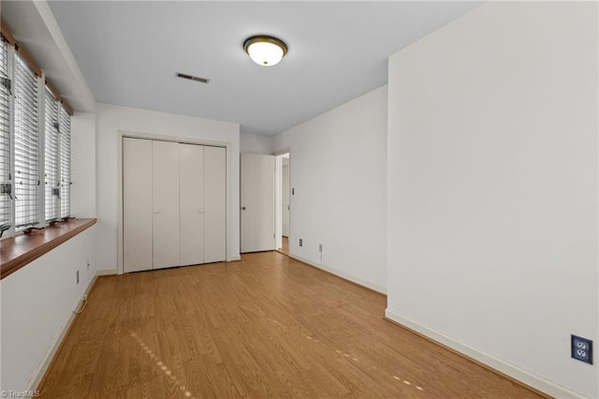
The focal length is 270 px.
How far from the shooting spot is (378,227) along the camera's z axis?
10.7ft

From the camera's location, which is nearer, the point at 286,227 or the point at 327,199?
the point at 327,199

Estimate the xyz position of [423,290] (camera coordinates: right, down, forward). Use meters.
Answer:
(1.03, 0.76, 2.23)

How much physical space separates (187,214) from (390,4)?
394 centimetres

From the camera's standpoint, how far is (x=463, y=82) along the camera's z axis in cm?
196

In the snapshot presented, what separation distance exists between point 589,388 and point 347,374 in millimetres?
1270

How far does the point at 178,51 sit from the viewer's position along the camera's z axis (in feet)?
7.94

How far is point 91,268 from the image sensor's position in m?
3.44

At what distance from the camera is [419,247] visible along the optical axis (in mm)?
2266

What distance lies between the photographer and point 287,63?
2633mm

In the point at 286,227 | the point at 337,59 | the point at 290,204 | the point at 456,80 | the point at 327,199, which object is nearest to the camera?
the point at 456,80

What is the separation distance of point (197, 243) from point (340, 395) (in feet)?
11.8

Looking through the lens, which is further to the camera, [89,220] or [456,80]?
[89,220]

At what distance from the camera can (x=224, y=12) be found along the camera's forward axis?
1.91 m

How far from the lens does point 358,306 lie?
2.86 meters

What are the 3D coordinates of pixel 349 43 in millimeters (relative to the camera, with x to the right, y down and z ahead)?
(428, -1332, 2289)

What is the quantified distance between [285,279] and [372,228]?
1.40m

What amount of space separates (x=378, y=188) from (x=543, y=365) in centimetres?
207

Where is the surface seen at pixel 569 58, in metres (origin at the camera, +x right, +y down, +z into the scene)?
(1.51, -0.79, 1.49)

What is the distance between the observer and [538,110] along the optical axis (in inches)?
63.0

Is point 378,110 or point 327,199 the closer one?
point 378,110

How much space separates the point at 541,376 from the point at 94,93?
5.01m

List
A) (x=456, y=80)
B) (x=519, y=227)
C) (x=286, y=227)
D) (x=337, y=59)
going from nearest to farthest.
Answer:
(x=519, y=227), (x=456, y=80), (x=337, y=59), (x=286, y=227)
